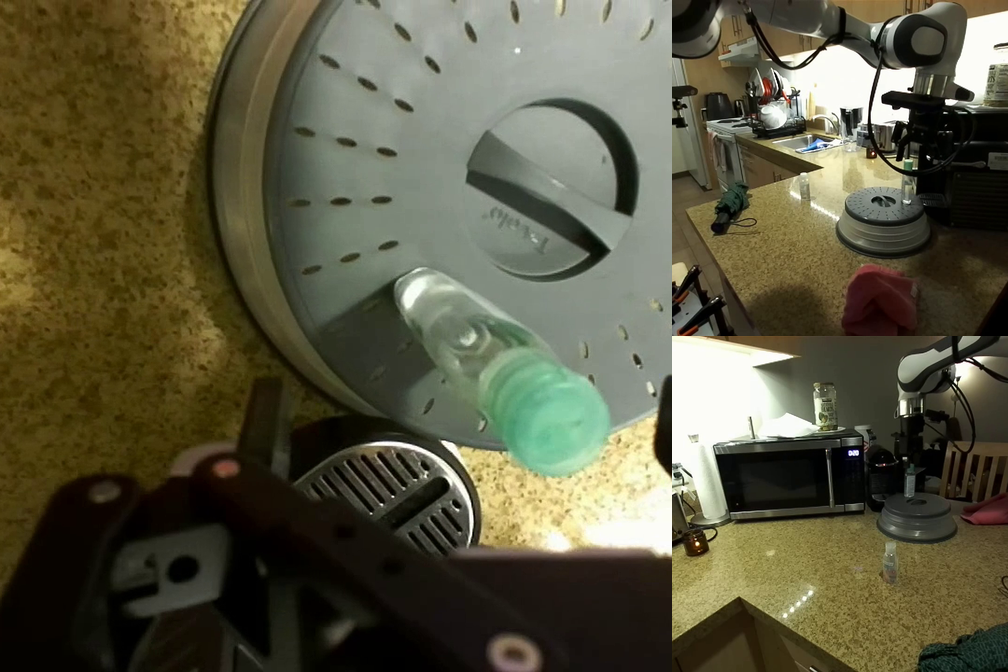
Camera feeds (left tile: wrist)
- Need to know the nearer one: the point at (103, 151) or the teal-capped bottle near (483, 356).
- The teal-capped bottle near (483, 356).
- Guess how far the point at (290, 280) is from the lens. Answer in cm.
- ~25.1 cm.
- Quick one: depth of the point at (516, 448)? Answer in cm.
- ~15.1 cm.
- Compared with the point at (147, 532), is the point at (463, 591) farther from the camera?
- Nope.
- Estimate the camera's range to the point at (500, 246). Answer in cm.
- ~25.7 cm.
